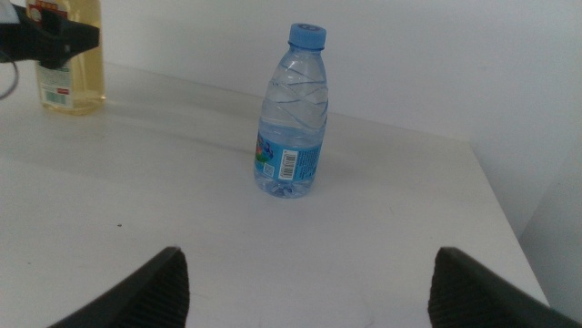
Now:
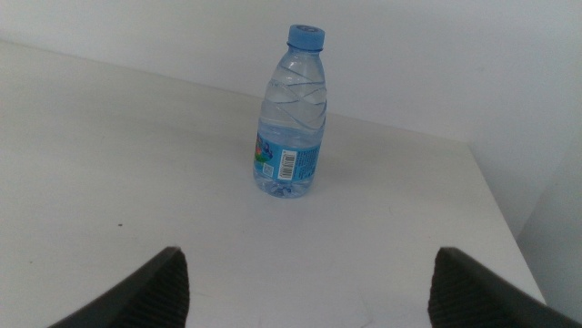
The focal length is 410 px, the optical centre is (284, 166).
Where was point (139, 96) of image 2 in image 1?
[139, 95]
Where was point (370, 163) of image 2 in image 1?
[371, 163]
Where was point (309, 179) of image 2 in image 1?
[310, 178]
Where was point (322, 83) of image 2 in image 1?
[323, 82]
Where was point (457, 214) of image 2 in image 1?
[459, 214]
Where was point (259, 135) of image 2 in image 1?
[260, 135]
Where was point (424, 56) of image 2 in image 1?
[425, 54]
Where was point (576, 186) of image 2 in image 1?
[578, 186]
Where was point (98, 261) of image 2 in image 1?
[97, 262]
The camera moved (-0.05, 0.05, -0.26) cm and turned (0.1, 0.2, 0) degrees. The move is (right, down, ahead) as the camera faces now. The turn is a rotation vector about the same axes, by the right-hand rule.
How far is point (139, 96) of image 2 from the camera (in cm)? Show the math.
Same point in image 1: (139, 95)
Lens distortion: small
With the camera's turn undone = (139, 95) rotated by (-0.1, -0.2, 0) degrees = (137, 96)
Disparity in x = 137 - 139 = -2 px, too small to triangulate
Estimated depth ≈ 57.6 cm
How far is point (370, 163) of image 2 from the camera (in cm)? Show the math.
Same point in image 1: (371, 163)
Lens distortion: small
With the camera's turn undone = (371, 163) rotated by (-0.1, -0.2, 0) degrees = (370, 164)
Disparity in y = 164 - 163 = 1 px, too small to triangulate
Estimated depth ≈ 52.3 cm
